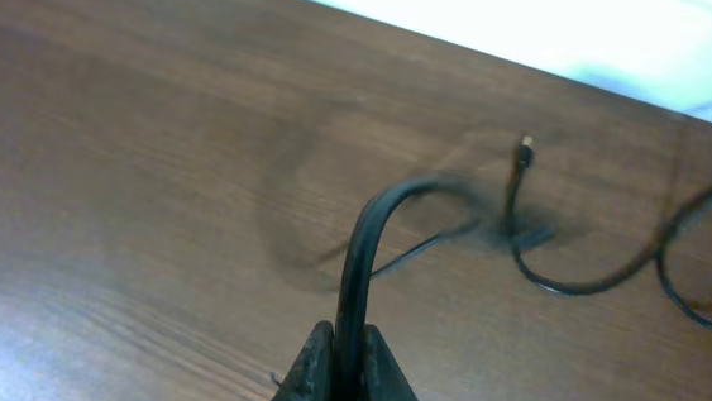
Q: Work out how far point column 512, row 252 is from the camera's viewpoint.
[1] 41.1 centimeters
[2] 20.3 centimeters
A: 1
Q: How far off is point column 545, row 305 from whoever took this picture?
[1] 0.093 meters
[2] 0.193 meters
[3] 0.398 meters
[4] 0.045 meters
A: 3
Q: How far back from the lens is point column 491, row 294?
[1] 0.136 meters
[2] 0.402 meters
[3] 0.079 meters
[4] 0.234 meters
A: 2
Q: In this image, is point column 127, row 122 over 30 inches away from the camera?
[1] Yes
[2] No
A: 2
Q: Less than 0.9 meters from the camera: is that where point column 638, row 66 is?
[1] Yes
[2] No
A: 1
